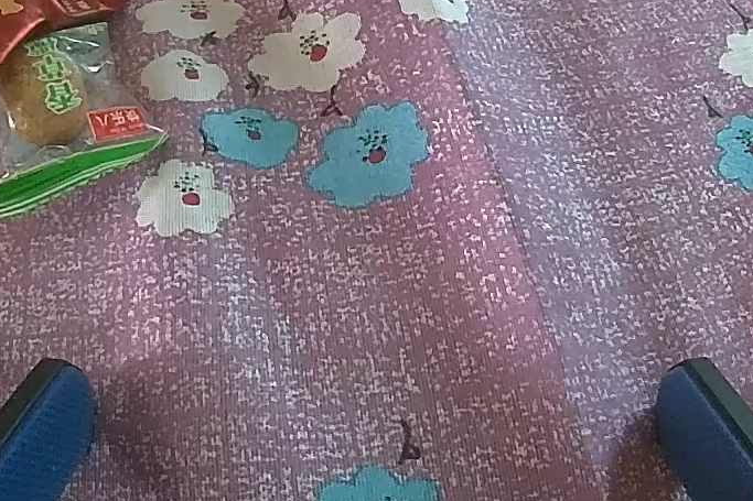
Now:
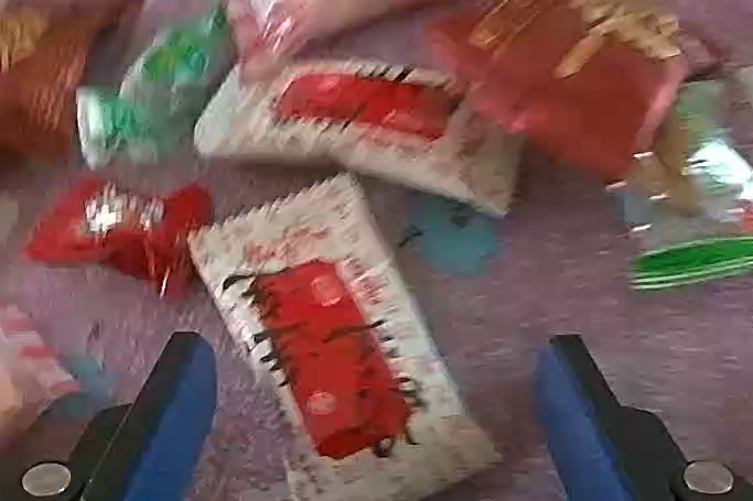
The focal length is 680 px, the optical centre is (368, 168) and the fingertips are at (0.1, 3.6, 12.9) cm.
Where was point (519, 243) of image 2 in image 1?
out of view
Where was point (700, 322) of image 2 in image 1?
[85, 238]
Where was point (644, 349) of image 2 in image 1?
[34, 278]
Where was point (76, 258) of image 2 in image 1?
out of view
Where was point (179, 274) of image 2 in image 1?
out of view
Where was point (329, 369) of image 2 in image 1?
out of view
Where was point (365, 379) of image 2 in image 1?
out of view
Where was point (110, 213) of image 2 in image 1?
out of view
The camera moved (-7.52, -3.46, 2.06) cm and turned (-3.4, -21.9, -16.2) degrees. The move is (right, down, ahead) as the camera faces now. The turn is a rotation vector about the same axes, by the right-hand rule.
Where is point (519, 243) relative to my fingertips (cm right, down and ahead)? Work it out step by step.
Match in image 1: out of view, so can't triangulate
Depth: about 14.3 cm
Right of the camera = (x - centre x) * depth / focal length = (519 - 368) * 14.3 / 680 = 3.2 cm
Down from the camera = (y - centre y) * depth / focal length = (243 - 168) * 14.3 / 680 = 1.6 cm
Offset = (right, down, depth) - fingertips = (3.2, 1.6, 14.3) - (0.1, 3.6, 12.9) = (3.1, -2.0, 1.4) cm
Between the fingers? no
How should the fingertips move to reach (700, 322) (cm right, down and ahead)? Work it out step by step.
Match in image 1: (85, 238)
Lens distortion: too large to triangulate
Depth: about 12.4 cm
Right of the camera: about 6.8 cm
Down from the camera: about 3.1 cm
Offset = (right, down, depth) - fingertips = (6.8, 3.1, 12.4) - (0.1, 3.6, 12.9) = (6.7, -0.5, -0.5) cm
Between the fingers? no
